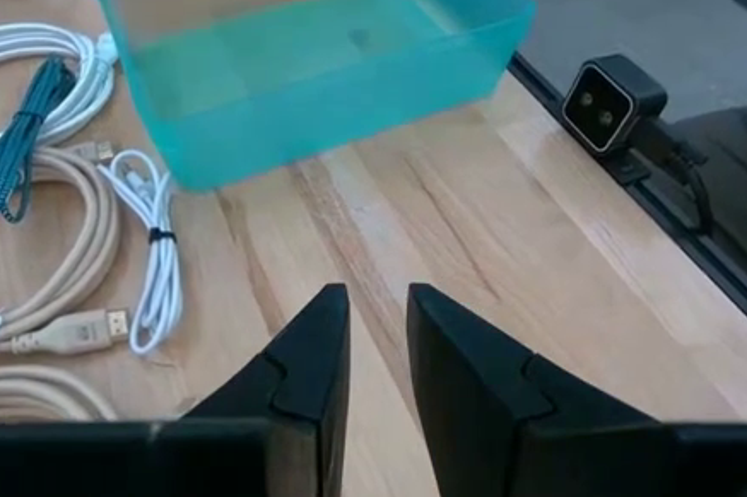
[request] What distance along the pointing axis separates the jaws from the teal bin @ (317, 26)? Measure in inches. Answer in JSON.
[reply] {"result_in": 14.6}
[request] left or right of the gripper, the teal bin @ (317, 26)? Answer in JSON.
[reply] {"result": "left"}
